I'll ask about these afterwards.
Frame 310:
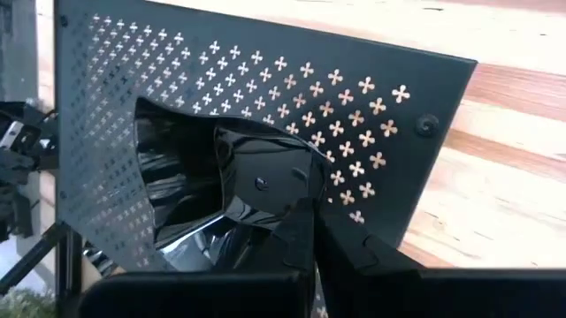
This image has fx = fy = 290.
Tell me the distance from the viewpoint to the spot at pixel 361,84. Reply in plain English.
Around 135 millimeters.

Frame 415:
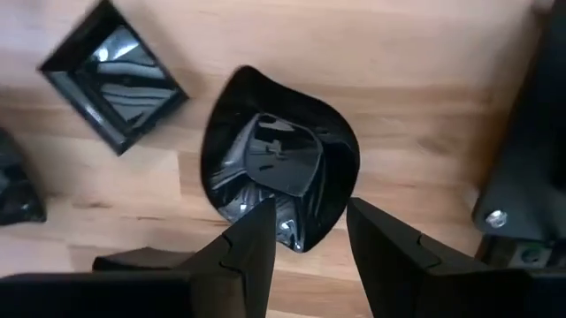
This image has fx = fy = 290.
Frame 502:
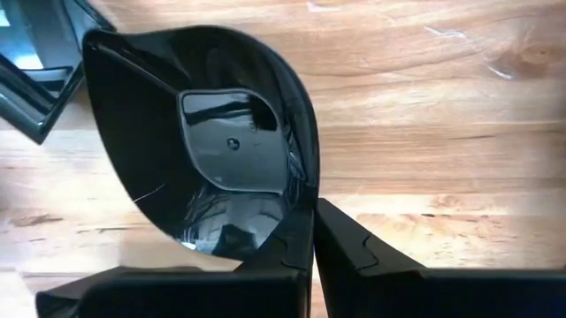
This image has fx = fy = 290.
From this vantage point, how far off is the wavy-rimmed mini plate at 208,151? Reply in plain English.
Depth: 123 millimeters.

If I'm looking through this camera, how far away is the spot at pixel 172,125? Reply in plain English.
Somewhere near 120 millimeters.

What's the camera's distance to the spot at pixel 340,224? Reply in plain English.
About 80 millimeters.

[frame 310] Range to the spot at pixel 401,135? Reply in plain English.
Maybe 130 millimeters.

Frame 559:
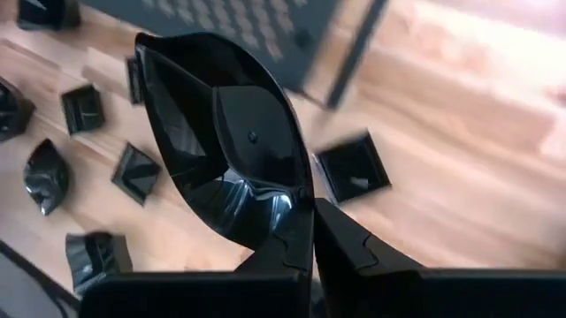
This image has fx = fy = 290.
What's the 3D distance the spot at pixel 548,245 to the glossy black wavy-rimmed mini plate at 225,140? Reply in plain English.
approx 311 millimeters

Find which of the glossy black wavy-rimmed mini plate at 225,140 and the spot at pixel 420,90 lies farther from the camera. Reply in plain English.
the spot at pixel 420,90

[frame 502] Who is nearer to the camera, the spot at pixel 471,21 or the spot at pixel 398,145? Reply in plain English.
The spot at pixel 471,21 is nearer the lens.

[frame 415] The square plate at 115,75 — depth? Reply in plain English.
About 166 millimeters from the camera.

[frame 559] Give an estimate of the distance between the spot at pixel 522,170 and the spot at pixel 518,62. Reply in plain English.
Roughly 99 millimeters in a straight line.

